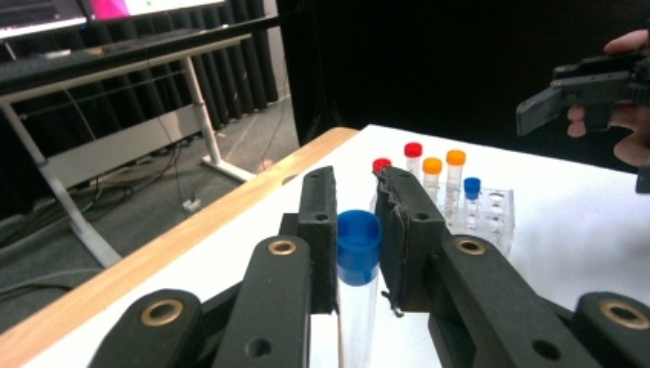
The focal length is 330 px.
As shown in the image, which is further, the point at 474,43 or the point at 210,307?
the point at 474,43

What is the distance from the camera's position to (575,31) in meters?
0.93

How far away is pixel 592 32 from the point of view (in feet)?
3.02

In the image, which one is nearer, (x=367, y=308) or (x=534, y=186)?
(x=367, y=308)

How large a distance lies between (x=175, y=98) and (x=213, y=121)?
1.070ft

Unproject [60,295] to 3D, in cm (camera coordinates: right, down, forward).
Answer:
(-102.3, 43.4, 128.1)

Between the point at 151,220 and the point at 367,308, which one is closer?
the point at 367,308

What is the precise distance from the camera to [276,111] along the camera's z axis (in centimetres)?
269.8

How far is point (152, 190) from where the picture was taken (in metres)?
1.85

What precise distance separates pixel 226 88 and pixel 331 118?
1089 millimetres

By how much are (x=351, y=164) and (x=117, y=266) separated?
41.2 cm

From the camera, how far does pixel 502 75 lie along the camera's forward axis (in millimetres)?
1063

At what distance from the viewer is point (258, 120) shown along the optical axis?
2584 millimetres

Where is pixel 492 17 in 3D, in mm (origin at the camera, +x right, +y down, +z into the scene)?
(519, -509, 1009)

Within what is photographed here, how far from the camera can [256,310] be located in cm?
5.4

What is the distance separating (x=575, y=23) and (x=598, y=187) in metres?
0.70

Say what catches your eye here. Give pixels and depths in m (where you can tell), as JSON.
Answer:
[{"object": "clear plastic rack", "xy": [491, 220]}, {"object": "blue-capped tube", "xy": [357, 266], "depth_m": 0.087}]

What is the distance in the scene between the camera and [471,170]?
1.832ft
